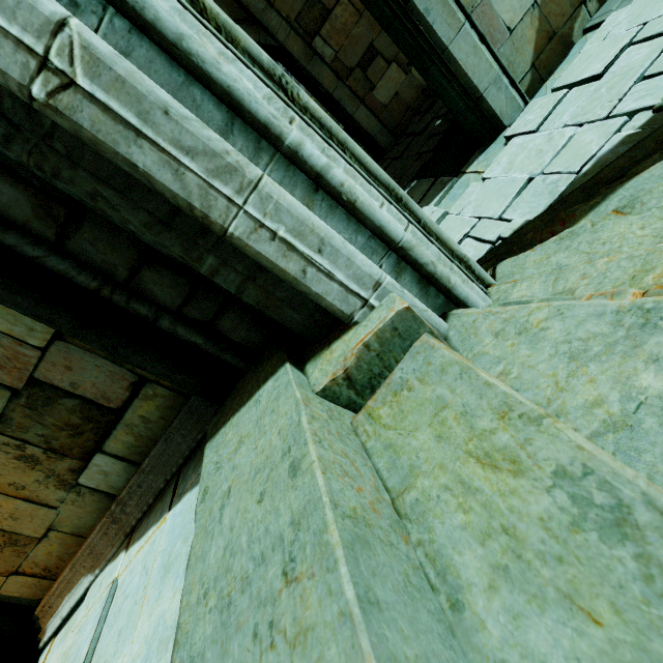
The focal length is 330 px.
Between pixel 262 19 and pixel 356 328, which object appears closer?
pixel 356 328

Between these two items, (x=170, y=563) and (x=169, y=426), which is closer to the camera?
(x=170, y=563)

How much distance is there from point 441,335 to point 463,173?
5817 mm

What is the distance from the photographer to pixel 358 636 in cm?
60

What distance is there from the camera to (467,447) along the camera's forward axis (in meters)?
0.97

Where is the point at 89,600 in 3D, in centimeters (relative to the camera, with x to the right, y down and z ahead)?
(-211, 234, 289)

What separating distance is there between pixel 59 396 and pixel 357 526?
2.85 meters

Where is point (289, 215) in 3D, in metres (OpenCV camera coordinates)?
(-0.17, -0.46, 1.31)

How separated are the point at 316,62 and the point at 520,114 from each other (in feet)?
22.7

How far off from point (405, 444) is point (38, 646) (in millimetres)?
4718

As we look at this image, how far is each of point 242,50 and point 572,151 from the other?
170 inches

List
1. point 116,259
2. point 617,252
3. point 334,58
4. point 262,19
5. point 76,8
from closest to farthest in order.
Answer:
1. point 76,8
2. point 116,259
3. point 617,252
4. point 262,19
5. point 334,58

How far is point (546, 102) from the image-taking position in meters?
5.06

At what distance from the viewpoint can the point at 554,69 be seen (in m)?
5.65

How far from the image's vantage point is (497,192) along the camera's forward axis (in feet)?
15.9

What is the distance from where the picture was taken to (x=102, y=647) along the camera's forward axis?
215 cm

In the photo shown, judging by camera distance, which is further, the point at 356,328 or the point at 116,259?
the point at 116,259

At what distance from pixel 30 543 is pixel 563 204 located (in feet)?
20.5

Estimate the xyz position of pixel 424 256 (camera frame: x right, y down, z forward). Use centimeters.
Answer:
(46, -38, 166)

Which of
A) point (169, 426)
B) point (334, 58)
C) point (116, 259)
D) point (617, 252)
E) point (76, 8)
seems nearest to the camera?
point (76, 8)

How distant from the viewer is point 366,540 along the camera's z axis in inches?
33.4

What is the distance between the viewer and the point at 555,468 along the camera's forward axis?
2.51 feet

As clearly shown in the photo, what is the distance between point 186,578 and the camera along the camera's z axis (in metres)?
1.30
